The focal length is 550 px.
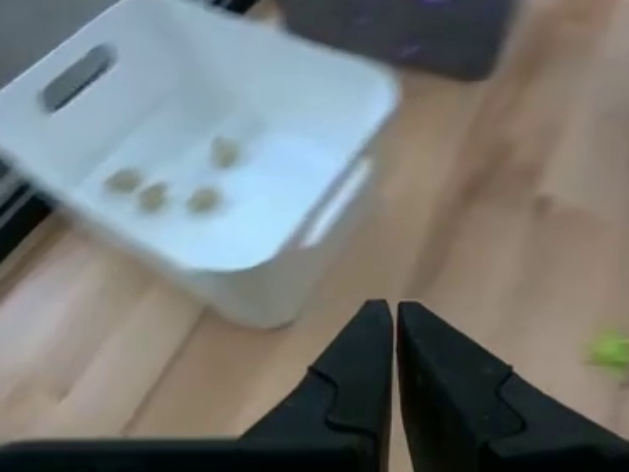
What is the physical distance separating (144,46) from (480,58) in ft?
0.733

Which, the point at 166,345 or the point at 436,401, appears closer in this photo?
the point at 436,401

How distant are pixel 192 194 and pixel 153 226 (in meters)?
0.031

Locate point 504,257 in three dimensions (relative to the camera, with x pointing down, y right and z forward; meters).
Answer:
(0.012, 0.108, 0.305)

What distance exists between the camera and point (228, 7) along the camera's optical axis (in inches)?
17.16

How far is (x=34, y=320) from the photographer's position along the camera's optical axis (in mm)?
318

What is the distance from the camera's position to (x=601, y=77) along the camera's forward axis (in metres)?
0.374

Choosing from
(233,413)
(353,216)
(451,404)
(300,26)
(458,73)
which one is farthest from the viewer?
(300,26)

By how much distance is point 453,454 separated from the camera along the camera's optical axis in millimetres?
68

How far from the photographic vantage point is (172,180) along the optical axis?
35.7 centimetres

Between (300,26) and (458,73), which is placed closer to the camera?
(458,73)

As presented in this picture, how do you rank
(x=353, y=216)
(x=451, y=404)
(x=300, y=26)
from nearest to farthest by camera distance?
(x=451, y=404), (x=353, y=216), (x=300, y=26)

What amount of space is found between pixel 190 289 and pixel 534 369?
7.24 inches

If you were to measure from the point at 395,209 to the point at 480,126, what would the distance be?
0.293 ft

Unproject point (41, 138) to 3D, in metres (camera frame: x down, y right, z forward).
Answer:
(-0.057, -0.160, 0.328)

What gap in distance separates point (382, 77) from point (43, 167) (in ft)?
0.674

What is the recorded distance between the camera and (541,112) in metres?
0.362

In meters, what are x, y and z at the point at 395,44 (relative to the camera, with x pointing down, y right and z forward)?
(-0.136, 0.058, 0.388)

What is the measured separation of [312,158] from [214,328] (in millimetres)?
125

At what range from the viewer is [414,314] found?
97mm

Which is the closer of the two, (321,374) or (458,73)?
(321,374)

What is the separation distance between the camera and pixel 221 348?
0.296 m

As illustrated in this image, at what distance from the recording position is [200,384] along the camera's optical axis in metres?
0.286
